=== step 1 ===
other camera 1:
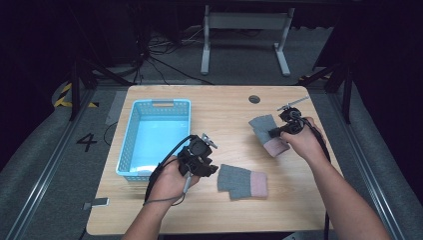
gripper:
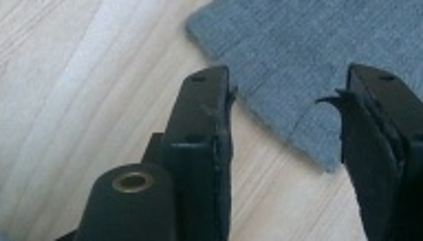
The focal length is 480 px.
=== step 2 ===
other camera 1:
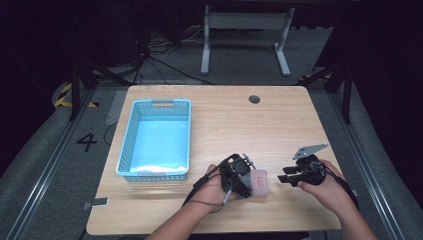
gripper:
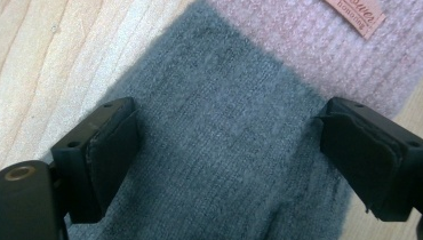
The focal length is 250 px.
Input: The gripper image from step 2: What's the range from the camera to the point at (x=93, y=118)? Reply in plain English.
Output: 0.08 meters.
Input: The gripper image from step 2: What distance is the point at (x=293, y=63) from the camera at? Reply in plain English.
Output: Its depth is about 0.09 meters.
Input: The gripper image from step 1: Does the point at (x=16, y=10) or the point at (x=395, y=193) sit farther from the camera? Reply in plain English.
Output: The point at (x=16, y=10), by depth.
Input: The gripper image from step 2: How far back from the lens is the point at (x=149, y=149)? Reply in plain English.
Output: Approximately 0.09 meters.
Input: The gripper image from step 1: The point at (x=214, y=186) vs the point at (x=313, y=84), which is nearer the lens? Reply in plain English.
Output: That would be the point at (x=214, y=186).
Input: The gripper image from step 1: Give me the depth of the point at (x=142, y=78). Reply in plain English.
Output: The depth is 0.22 meters.
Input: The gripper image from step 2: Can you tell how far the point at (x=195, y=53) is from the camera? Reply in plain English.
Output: Its depth is about 0.10 meters.
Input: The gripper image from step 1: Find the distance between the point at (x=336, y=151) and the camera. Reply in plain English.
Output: 0.20 meters from the camera.
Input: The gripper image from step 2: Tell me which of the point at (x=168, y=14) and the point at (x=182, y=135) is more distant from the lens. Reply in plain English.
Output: The point at (x=168, y=14) is deeper.
